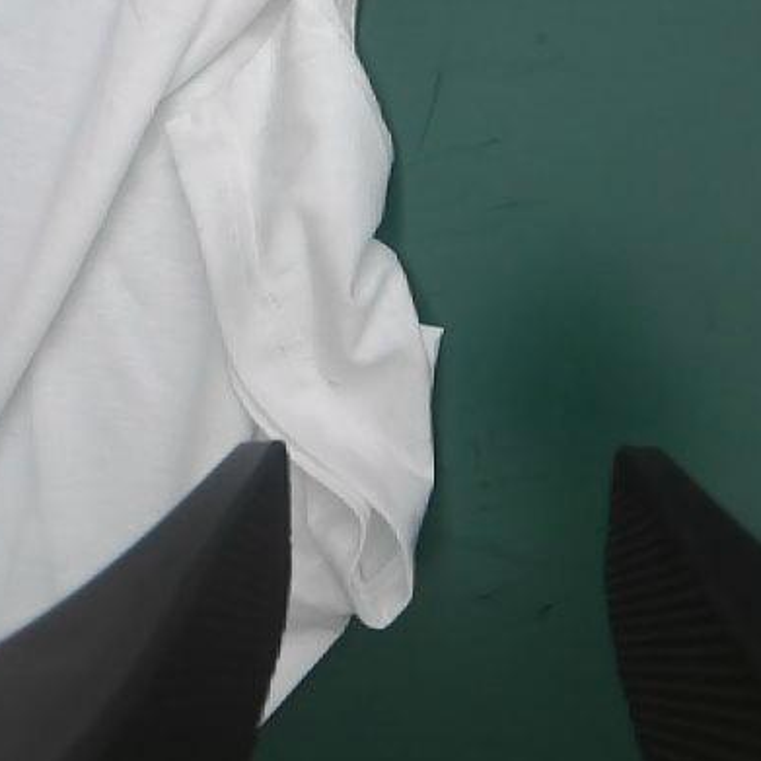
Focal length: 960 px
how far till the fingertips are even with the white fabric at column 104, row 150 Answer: Approx. 20.7 centimetres
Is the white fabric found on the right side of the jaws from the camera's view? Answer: No
